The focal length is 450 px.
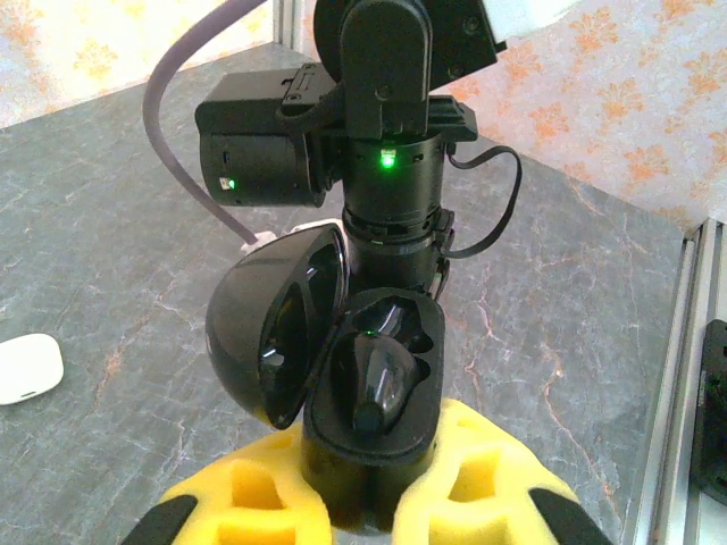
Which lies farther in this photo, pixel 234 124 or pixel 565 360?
pixel 565 360

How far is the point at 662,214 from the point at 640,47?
22.8cm

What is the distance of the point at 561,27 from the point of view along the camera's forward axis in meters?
0.572

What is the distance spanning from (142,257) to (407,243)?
267 mm

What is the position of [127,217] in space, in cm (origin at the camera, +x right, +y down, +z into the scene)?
(-22.4, -5.5, 43.2)

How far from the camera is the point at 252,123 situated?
21.7 centimetres

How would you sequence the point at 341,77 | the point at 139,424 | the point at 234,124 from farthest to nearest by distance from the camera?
the point at 139,424 → the point at 234,124 → the point at 341,77

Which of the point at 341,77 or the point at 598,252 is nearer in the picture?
the point at 341,77

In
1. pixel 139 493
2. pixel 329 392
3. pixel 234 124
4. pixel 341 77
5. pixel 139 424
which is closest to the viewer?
pixel 329 392

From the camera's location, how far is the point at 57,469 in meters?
0.276

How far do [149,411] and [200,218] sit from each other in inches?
8.07

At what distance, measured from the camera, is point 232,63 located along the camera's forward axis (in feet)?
2.289

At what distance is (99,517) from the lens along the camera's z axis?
26.2cm

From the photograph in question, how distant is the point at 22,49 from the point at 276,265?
60.4 cm

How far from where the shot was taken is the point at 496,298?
435 millimetres

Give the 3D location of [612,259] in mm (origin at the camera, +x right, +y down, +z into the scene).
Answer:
(289, -16, 504)

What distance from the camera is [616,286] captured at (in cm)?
47.4

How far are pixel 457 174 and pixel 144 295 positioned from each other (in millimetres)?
394

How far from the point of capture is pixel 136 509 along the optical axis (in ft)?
0.877

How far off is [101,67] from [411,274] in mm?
541

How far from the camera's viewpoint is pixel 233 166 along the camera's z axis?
22.7 centimetres

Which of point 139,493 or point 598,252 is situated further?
point 598,252

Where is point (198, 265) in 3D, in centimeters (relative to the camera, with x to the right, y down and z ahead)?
(-14.5, -0.8, 40.5)
